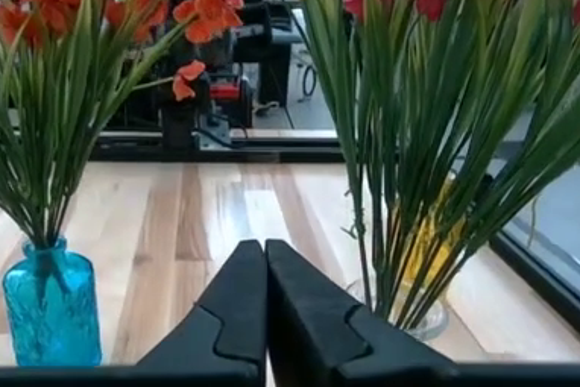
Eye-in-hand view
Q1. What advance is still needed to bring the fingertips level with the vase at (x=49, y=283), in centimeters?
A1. 19.4 centimeters

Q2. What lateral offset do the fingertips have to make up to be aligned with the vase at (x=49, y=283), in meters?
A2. 0.126 meters left

